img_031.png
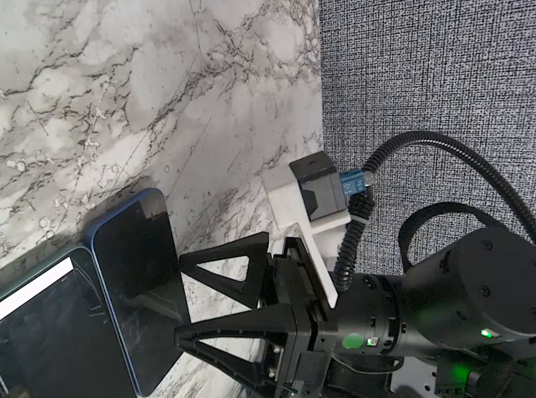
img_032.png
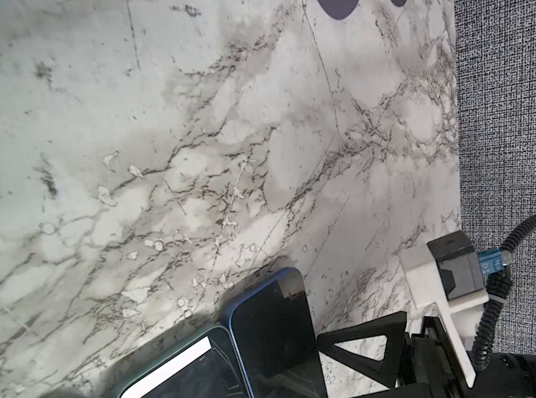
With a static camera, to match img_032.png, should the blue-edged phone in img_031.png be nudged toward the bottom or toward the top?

toward the bottom

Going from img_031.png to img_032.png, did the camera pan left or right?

left

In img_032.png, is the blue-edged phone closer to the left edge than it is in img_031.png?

no

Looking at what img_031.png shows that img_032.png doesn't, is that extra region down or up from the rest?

down

